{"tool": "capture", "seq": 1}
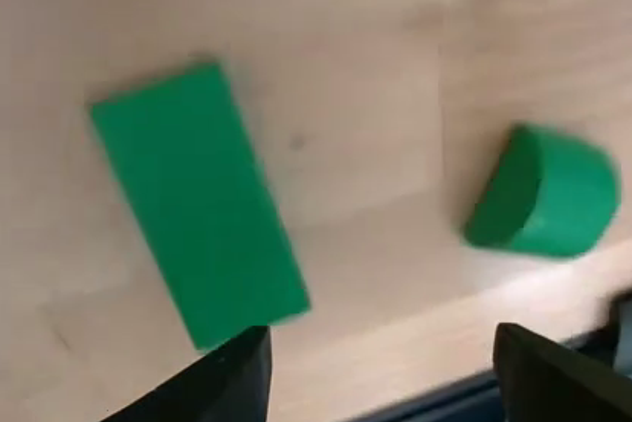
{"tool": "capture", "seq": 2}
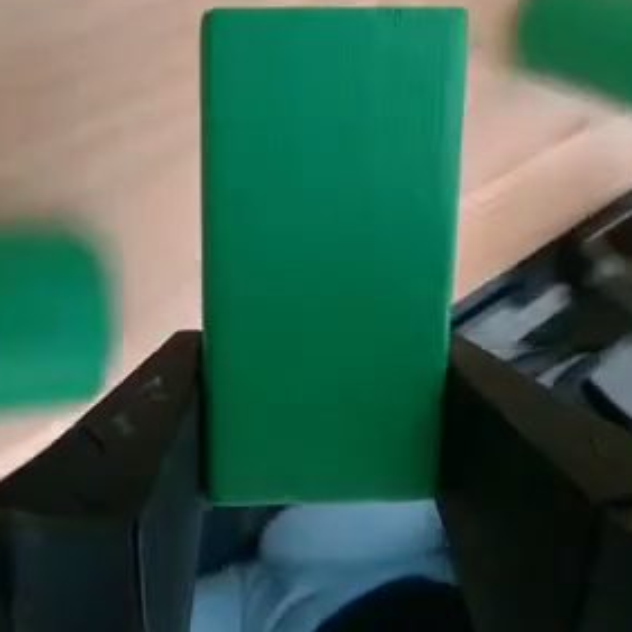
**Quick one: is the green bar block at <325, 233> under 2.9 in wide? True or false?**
true

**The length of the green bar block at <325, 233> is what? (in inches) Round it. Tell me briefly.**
Lengthwise, the green bar block at <325, 233> comes in at around 2 in.

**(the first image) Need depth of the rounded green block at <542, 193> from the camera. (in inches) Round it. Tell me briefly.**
Along the camera's viewing axis, the rounded green block at <542, 193> is 5 in out.

